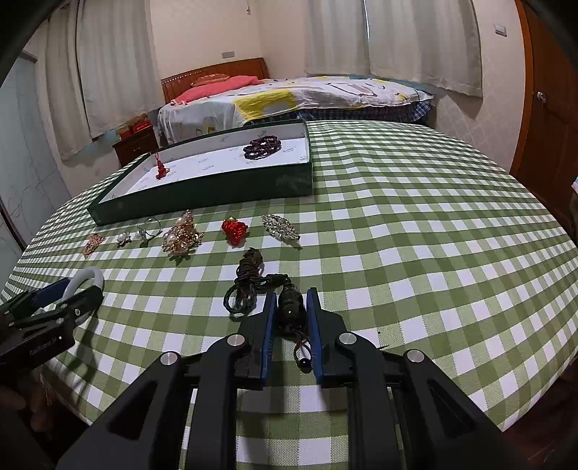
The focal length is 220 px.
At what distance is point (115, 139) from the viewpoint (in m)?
1.621

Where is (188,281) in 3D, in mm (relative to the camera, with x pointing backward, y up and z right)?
(-154, -30, -78)

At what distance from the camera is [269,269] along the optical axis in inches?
6.08

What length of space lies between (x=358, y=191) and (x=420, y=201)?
0.067 m

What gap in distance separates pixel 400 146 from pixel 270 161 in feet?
0.725

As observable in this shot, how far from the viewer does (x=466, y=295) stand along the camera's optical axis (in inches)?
4.45

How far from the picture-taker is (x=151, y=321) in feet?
0.420

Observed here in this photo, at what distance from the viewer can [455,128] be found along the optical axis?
1131 mm

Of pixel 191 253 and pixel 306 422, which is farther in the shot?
pixel 191 253

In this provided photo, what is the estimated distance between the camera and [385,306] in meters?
0.122

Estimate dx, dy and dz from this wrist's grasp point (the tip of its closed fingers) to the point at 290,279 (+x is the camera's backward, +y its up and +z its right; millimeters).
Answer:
(-17, 12, -2)

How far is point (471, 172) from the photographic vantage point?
0.797 feet

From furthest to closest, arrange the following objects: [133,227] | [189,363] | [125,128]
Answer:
1. [125,128]
2. [133,227]
3. [189,363]

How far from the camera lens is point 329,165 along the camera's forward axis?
0.273 m

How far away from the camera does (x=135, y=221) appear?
0.769 ft

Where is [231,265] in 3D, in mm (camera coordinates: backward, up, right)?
(-161, -18, -45)

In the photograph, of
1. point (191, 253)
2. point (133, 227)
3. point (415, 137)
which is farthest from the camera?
point (415, 137)

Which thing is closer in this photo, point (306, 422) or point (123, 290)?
point (306, 422)

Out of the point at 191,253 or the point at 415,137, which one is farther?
the point at 415,137

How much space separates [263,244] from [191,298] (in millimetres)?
70

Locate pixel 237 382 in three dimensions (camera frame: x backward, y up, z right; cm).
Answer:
(-6.0, -4.6, -1.8)

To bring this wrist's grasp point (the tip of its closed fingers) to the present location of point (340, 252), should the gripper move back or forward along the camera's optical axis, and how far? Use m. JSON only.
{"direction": "forward", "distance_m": 0.030}

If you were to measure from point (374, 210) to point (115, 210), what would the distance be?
319 mm

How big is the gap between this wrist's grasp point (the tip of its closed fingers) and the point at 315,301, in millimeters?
30

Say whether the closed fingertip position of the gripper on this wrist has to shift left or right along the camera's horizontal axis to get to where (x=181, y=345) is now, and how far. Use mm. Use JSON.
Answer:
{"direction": "left", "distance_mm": 69}

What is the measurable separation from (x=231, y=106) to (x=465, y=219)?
2.179 ft

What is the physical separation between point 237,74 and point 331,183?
2911 mm
